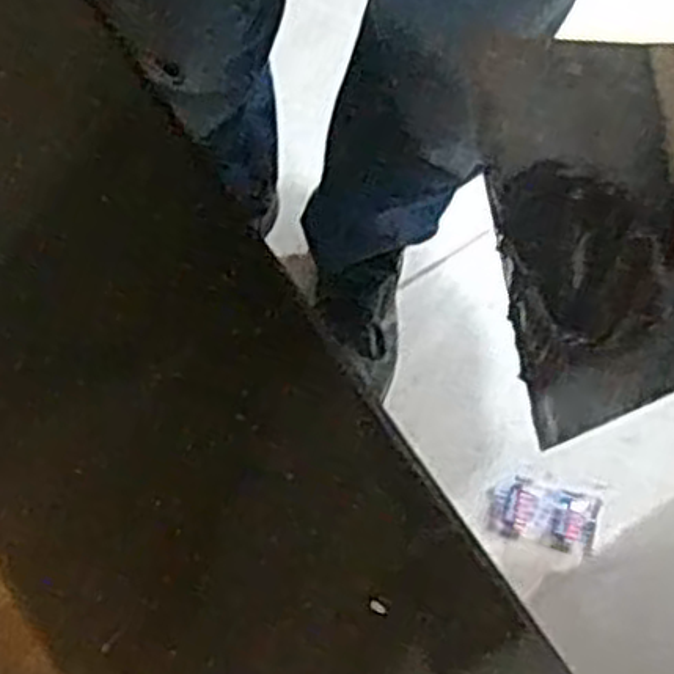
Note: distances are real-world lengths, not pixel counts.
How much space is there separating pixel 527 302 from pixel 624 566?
3.191 ft

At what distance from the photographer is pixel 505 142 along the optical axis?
28.1 cm

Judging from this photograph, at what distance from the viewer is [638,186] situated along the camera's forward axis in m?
0.289

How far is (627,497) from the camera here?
1244 millimetres

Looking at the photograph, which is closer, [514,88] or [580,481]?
[514,88]

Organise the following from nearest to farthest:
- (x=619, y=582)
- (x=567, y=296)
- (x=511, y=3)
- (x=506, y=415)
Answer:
(x=567, y=296), (x=511, y=3), (x=619, y=582), (x=506, y=415)

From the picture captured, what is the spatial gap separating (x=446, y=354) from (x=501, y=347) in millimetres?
72

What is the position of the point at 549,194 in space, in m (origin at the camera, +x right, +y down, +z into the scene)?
(0.057, -0.039, 0.280)

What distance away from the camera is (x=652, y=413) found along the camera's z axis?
4.210ft

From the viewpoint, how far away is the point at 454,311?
1296 millimetres

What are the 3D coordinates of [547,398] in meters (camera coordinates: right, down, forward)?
(0.056, 0.016, 0.279)

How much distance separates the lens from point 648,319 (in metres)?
0.284

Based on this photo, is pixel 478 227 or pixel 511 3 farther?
pixel 478 227

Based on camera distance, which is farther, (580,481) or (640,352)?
(580,481)

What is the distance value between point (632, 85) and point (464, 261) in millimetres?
1015

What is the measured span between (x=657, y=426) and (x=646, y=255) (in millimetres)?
1044

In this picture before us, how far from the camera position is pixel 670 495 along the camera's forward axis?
123.7 cm

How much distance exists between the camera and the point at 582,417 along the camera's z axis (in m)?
0.282

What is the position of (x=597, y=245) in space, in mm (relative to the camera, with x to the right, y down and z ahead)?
(70, -25, 283)

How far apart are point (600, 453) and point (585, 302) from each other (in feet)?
3.381

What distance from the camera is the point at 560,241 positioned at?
0.280 meters

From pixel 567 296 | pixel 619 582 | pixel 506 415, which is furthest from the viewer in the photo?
pixel 506 415

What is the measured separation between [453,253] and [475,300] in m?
0.065
